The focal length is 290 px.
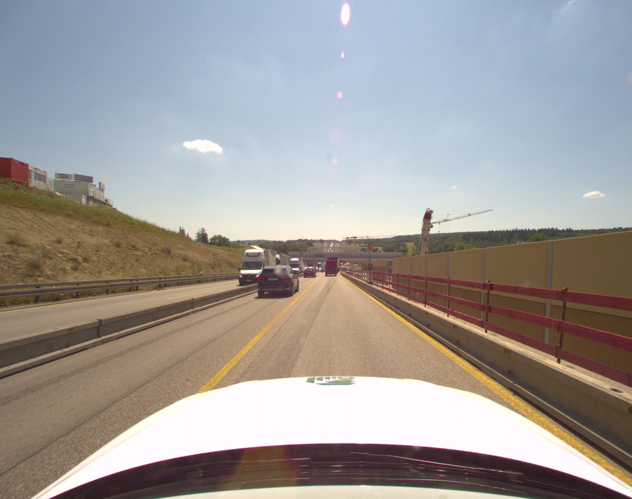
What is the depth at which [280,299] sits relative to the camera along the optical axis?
13928 millimetres

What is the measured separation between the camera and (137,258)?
101 ft

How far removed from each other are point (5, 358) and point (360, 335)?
5.80m

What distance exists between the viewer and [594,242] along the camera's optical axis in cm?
928

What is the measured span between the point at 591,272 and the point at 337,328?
8.97 metres

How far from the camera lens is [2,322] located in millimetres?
8879

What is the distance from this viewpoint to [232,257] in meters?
64.7

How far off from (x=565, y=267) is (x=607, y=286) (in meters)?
1.77

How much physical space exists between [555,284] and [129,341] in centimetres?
1386

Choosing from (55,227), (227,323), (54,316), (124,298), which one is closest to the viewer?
(227,323)

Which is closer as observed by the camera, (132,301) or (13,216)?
(132,301)

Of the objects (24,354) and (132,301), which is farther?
(132,301)

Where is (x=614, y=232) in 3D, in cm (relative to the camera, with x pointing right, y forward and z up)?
(905, 860, 49)

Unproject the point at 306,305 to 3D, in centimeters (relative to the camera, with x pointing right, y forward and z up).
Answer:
(-37, 1143, -219)

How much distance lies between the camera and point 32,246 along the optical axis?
20.9 m

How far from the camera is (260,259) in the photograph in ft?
88.7

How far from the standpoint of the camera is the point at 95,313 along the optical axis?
33.7ft

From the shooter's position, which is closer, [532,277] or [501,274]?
[532,277]

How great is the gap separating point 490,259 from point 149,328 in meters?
15.9

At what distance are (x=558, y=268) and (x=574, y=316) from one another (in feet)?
6.10

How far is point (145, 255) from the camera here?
33.0 m

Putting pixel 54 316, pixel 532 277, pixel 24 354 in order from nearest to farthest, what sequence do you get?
pixel 24 354 < pixel 54 316 < pixel 532 277

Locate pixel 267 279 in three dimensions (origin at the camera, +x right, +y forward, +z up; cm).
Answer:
(-233, 1442, -146)
